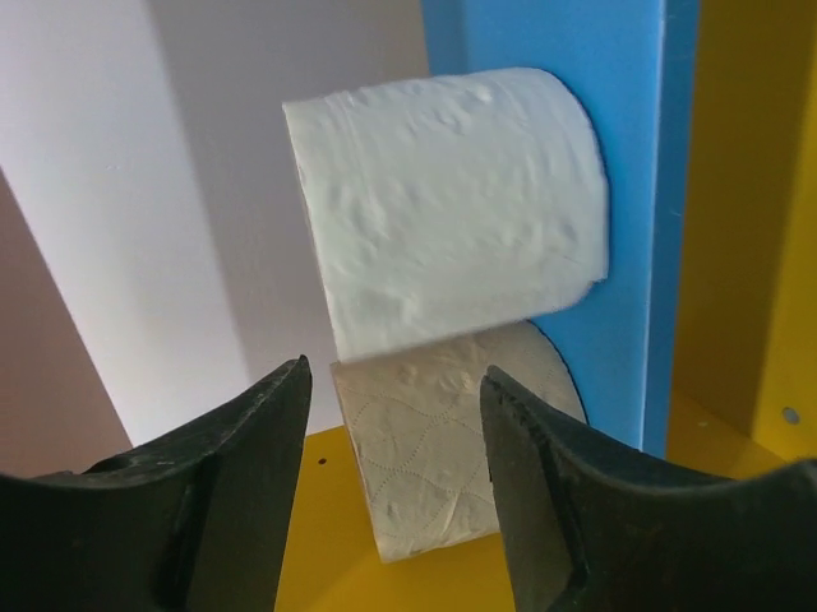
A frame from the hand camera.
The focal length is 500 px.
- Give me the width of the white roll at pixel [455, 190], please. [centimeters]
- Approx. 10.5 cm
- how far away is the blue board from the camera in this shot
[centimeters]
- Approx. 15.4 cm
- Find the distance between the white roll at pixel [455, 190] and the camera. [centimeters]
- Approx. 18.2 cm
